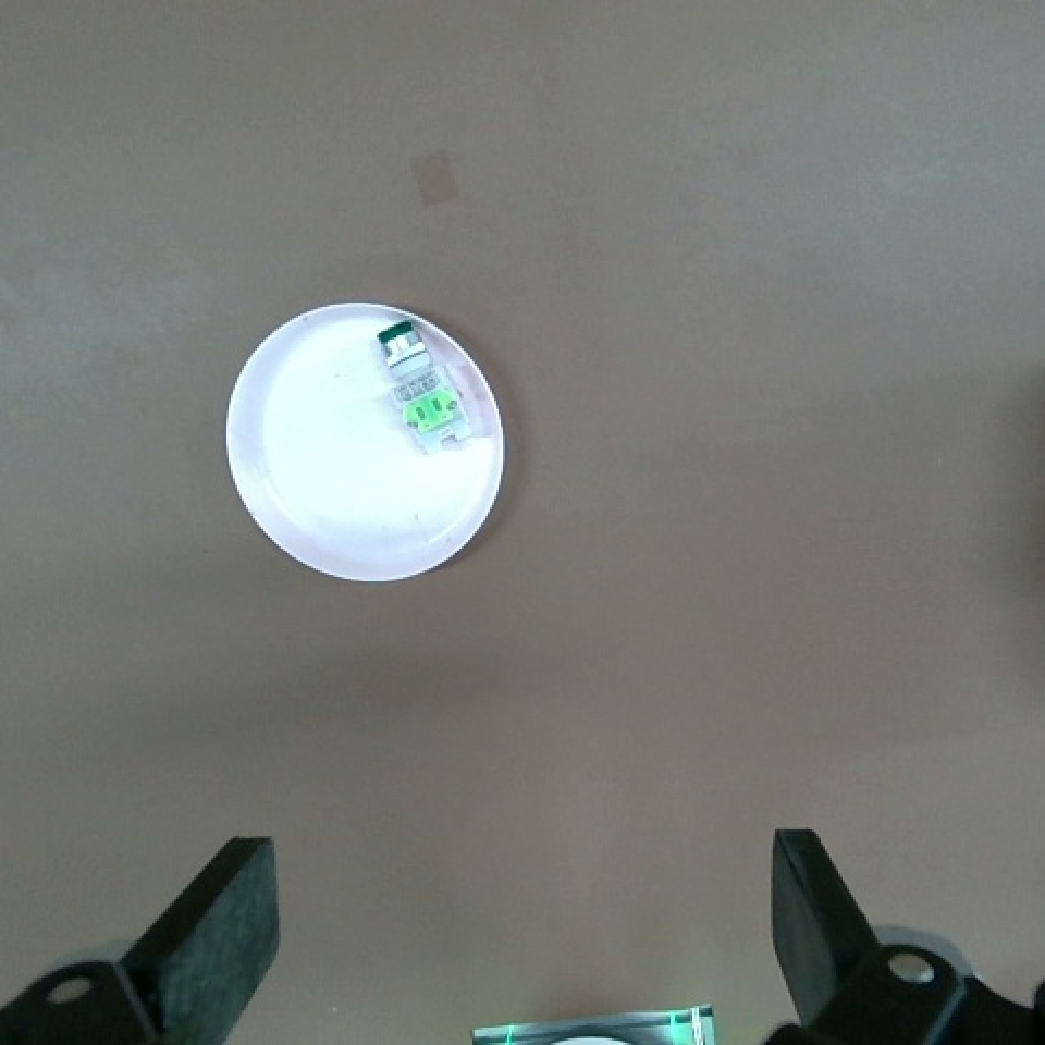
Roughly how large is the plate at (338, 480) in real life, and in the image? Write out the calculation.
Actual span ~ 18.5 cm
Edge pixels: (365, 303), (365, 580)
Span in the image = 580 - 303 = 277 px
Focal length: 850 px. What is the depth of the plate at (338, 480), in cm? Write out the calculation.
Depth = focal length * actual span / span in the image = 850 * 18.5 / 277 = 56.8 cm
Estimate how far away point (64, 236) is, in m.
0.548
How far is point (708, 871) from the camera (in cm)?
64.1
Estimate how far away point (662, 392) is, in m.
0.561
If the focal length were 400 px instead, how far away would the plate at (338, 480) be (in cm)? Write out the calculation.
Depth = focal length * actual span / span in the image = 400 * 18.5 / 277 = 26.7 cm
